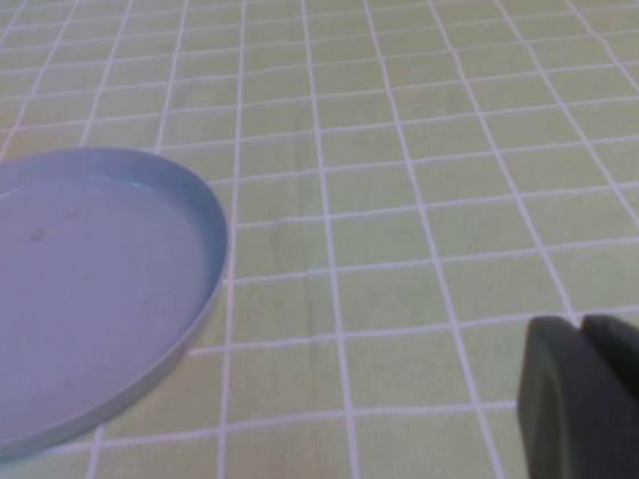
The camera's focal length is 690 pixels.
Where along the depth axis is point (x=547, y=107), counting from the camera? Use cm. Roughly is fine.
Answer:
around 42cm
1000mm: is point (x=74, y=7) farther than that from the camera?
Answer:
no
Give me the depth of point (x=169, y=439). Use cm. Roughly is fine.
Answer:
around 27cm
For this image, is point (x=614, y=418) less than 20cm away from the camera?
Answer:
yes
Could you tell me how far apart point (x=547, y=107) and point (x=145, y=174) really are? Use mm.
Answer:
around 242mm
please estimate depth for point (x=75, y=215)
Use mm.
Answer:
around 377mm
